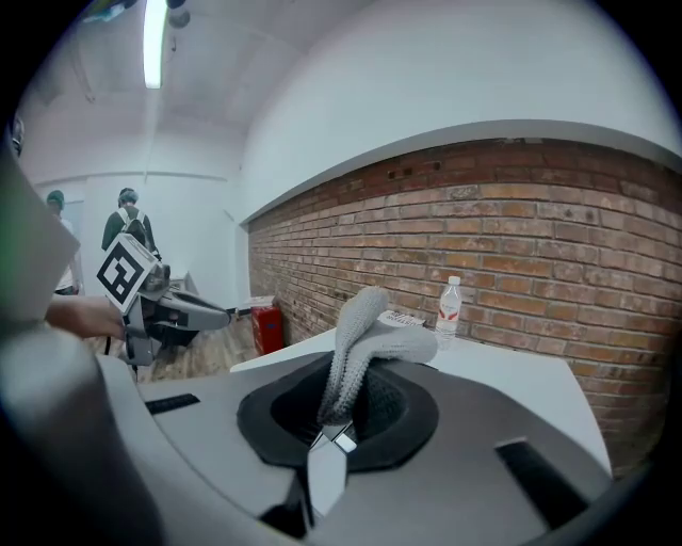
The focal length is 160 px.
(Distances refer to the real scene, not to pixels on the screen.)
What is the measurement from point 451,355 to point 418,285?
0.280 m

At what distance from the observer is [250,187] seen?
1.632m

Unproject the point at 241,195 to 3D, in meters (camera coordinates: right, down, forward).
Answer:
(-1.477, -1.109, 2.001)

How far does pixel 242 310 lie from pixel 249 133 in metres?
2.872

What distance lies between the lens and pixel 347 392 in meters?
0.071

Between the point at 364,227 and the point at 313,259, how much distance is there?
1.465ft

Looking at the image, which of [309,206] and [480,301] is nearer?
[480,301]

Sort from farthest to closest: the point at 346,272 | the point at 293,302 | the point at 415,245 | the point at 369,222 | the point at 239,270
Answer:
1. the point at 239,270
2. the point at 293,302
3. the point at 346,272
4. the point at 369,222
5. the point at 415,245

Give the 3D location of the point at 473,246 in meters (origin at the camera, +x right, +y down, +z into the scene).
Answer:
(0.433, -0.082, 0.444)

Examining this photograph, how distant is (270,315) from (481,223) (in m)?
1.477

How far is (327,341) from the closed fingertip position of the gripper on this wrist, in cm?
42.8

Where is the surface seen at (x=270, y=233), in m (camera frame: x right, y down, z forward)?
(-0.760, -0.405, 1.583)

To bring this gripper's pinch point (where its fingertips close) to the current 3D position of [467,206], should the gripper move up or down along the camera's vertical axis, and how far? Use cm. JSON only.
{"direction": "up", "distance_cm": 27.4}

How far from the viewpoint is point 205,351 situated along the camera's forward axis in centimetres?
130.9

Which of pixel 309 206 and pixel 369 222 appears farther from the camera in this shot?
pixel 309 206

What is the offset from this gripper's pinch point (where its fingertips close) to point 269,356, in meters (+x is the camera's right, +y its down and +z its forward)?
(-0.197, 0.183, 0.288)

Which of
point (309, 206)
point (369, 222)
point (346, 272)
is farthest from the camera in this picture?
point (309, 206)

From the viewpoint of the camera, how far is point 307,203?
1.077 m

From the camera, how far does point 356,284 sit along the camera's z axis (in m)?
0.811

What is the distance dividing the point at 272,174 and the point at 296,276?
0.893m

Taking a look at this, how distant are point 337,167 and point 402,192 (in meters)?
0.327

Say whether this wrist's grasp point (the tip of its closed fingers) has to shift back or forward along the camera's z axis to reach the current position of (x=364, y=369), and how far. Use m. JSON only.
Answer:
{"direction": "back", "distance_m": 0.029}

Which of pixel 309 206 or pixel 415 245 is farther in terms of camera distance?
pixel 309 206

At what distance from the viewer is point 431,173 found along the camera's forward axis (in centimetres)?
51.2

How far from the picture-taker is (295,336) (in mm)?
1340

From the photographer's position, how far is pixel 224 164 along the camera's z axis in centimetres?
192.7

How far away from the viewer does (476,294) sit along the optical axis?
1.454 feet
